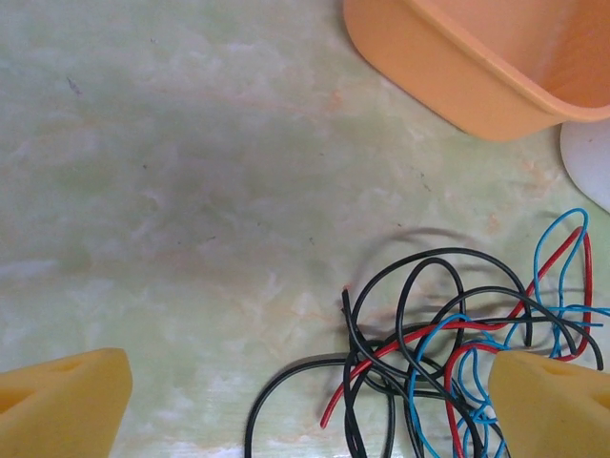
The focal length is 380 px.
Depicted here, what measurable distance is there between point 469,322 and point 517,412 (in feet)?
0.426

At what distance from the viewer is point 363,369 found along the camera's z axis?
0.184m

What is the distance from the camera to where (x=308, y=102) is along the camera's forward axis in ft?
0.683

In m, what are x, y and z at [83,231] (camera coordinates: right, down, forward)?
(-0.101, 0.001, 0.169)

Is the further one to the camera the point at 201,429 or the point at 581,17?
the point at 581,17

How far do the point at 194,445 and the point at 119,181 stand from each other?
0.126 metres

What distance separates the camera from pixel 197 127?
19.0 centimetres

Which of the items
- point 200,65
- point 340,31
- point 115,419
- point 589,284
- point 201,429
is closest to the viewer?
point 115,419

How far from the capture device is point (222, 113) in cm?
19.4

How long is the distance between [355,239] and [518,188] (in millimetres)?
120

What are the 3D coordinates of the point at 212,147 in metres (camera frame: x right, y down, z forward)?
(-0.047, -0.041, 0.190)

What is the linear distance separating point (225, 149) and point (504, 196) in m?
0.174

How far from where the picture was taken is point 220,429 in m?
0.172

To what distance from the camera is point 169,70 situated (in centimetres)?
19.0

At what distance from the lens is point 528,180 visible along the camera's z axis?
0.796 ft

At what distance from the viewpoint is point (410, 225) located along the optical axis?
21.4 cm

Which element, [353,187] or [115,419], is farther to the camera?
[353,187]
